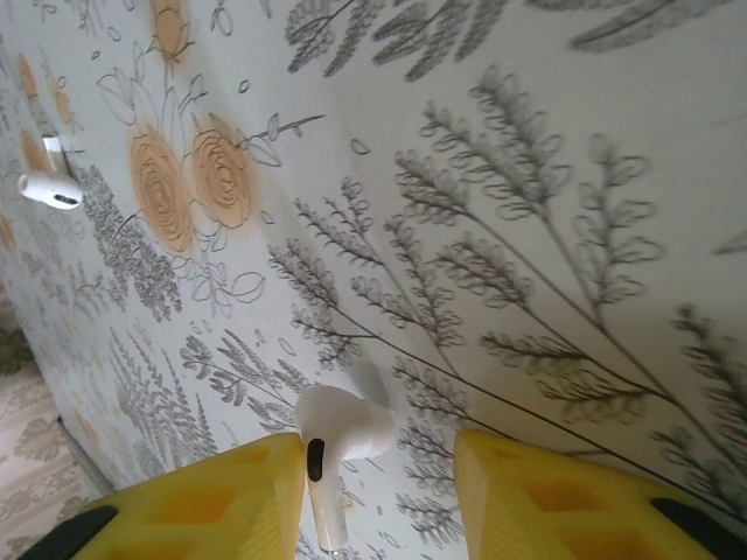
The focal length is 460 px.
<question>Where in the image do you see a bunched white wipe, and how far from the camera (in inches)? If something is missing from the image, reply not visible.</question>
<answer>not visible</answer>
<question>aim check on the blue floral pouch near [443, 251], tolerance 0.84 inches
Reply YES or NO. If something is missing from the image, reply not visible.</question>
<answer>not visible</answer>
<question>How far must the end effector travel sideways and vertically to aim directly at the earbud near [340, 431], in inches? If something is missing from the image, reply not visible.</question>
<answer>left 0.3 inches, then up 0.1 inches</answer>
